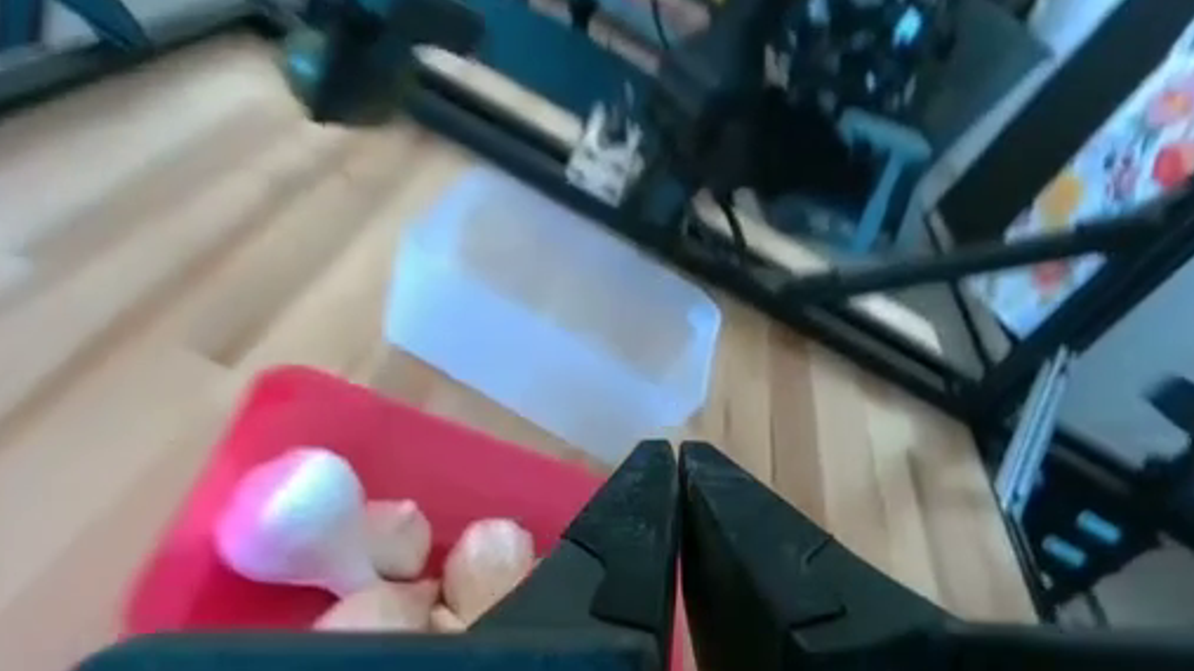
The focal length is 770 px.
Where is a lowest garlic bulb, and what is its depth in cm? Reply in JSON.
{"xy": [491, 561], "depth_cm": 31.7}
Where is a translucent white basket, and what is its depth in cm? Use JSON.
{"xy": [547, 342], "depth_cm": 40.6}
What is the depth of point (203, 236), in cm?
42.2
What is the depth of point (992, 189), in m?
3.777
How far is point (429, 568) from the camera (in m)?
0.336
